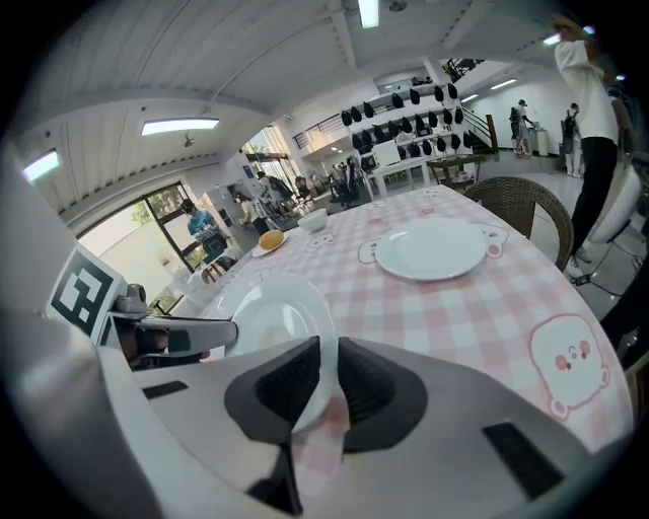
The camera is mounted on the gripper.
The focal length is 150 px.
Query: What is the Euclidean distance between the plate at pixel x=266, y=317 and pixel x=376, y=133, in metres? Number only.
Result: 2.913
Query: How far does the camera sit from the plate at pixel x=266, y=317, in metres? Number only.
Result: 0.135
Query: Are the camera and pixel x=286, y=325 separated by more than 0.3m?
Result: Nope
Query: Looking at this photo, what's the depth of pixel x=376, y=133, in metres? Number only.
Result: 1.948
